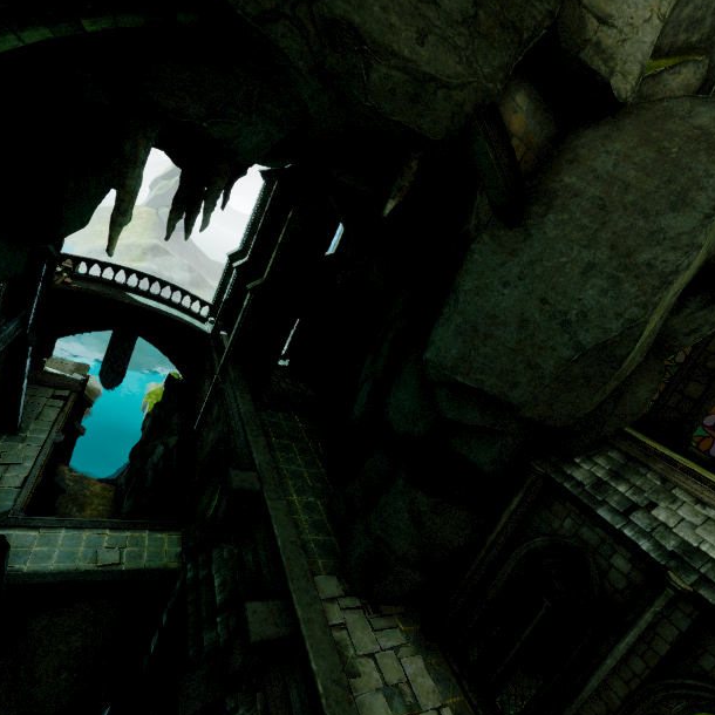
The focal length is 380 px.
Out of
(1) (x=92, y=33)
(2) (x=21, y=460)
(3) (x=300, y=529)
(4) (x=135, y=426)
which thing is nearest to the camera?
(1) (x=92, y=33)

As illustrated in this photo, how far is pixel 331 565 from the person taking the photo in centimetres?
1115

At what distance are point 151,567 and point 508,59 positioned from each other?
20.4m

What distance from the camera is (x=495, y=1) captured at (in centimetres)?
529

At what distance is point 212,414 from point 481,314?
16052 mm

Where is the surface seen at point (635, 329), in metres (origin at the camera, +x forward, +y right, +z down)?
(6.55, 4.94, -0.48)

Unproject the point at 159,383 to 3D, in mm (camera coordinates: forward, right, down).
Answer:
(42604, -22127, 3012)

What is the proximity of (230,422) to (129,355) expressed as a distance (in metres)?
15.8

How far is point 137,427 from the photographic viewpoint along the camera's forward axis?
35.2 m

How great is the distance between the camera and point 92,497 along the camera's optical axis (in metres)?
24.6

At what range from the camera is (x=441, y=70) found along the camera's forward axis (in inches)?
218

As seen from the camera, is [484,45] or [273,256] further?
[273,256]

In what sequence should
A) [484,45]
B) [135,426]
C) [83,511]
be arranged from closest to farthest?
[484,45] < [83,511] < [135,426]

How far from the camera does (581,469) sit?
883cm

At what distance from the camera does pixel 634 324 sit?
648cm

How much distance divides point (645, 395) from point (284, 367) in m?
20.4

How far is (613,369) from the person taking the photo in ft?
24.0

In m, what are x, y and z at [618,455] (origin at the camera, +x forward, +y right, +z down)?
(8.74, 6.21, 2.33)

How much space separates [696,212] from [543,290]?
2498 mm

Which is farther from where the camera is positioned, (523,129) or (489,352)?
(489,352)

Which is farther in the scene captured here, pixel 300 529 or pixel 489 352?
pixel 300 529

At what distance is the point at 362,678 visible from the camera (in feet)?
27.7

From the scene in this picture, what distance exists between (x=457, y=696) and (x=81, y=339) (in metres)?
65.7
